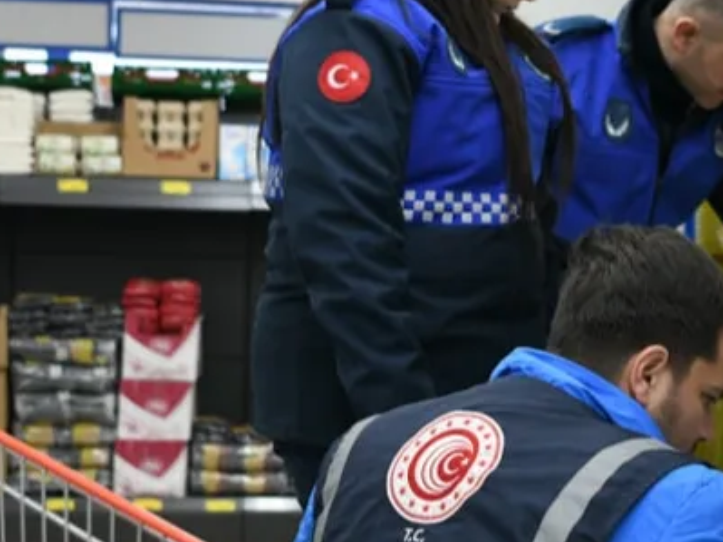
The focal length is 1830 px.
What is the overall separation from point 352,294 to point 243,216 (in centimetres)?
575

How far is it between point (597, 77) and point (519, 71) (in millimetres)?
373

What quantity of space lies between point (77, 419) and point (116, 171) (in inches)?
38.3

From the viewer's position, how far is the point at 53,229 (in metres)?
8.03

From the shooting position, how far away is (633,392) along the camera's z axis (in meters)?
1.88

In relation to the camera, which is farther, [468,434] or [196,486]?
[196,486]

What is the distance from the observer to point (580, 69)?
2.91 metres

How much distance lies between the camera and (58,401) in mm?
7185

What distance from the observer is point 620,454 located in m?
1.64

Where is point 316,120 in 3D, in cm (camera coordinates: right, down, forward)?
(-6, -19, 239)

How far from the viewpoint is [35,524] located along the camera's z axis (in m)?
6.43

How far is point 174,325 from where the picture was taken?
23.4ft

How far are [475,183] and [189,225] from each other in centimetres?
557

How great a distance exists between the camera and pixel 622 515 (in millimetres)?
1595

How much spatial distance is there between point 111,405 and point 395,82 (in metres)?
5.00

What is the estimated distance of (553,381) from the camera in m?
1.82

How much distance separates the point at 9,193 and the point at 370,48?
5021mm

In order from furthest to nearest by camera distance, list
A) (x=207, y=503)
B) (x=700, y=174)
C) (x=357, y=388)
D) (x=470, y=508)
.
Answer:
1. (x=207, y=503)
2. (x=700, y=174)
3. (x=357, y=388)
4. (x=470, y=508)

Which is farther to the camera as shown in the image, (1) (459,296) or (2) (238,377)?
(2) (238,377)

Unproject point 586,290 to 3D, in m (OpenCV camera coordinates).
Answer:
(0.23, 0.02, 1.90)

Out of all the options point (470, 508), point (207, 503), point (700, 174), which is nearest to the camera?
point (470, 508)

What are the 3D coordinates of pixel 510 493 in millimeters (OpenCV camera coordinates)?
(134, 202, 1655)

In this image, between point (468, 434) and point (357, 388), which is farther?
point (357, 388)
